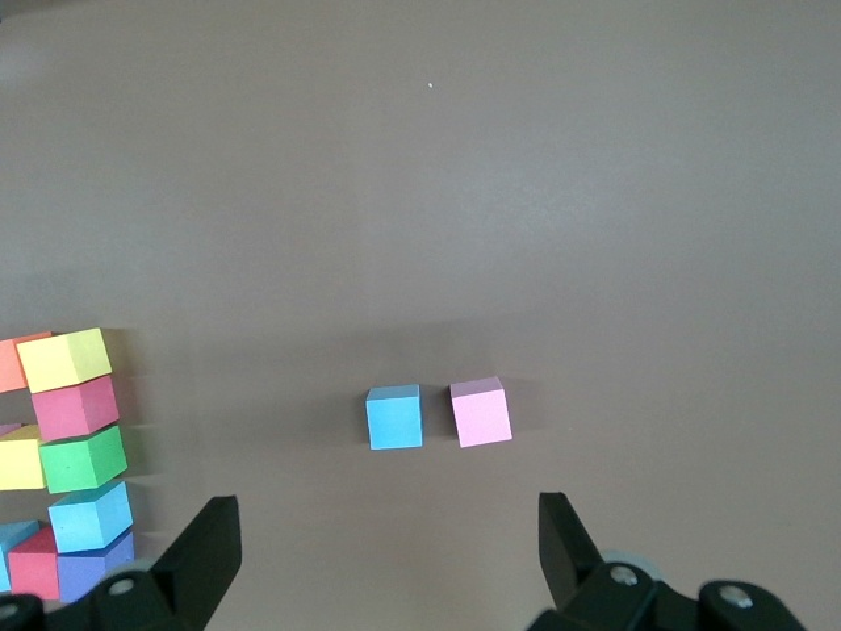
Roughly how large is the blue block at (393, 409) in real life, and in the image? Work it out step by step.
True span ≈ 7.1 cm
Opposite edges: (392, 387), (396, 448)
Apparent span = √((396 - 392)² + (448 - 387)²) = 61 px
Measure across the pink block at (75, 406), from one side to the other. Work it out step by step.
True span ≈ 5.9 cm
Opposite edges: (71, 387), (83, 435)
Apparent span = √((83 - 71)² + (435 - 387)²) = 49 px
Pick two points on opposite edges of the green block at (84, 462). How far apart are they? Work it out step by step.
True span ≈ 6.1 cm
Opposite edges: (78, 439), (91, 487)
Apparent span = √((91 - 78)² + (487 - 439)²) = 50 px
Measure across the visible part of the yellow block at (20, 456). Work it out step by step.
True span ≈ 7.5 cm
Opposite edges: (19, 428), (23, 488)
Apparent span = √((23 - 19)² + (488 - 428)²) = 60 px
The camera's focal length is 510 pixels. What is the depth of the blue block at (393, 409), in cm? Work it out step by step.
Depth = focal length × true span / apparent span = 510 × 7.1 / 61 = 59.4 cm
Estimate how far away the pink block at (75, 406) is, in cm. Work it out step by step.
Depth = focal length × true span / apparent span = 510 × 5.9 / 49 = 61.4 cm
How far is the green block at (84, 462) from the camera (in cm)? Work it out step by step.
Depth = focal length × true span / apparent span = 510 × 6.1 / 50 = 62.2 cm
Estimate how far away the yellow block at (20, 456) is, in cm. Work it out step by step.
Depth = focal length × true span / apparent span = 510 × 7.5 / 60 = 63.8 cm
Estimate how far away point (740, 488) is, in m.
0.640
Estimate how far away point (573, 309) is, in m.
0.621
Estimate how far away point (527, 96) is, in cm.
59.2
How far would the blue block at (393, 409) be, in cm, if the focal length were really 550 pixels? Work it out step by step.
Depth = focal length × true span / apparent span = 550 × 7.1 / 61 = 64.0 cm
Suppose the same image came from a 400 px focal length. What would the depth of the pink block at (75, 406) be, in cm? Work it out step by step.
Depth = focal length × true span / apparent span = 400 × 5.9 / 49 = 48.2 cm
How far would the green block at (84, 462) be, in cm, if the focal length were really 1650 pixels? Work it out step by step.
Depth = focal length × true span / apparent span = 1650 × 6.1 / 50 = 201.3 cm
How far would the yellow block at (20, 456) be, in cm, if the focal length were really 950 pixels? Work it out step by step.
Depth = focal length × true span / apparent span = 950 × 7.5 / 60 = 118.8 cm
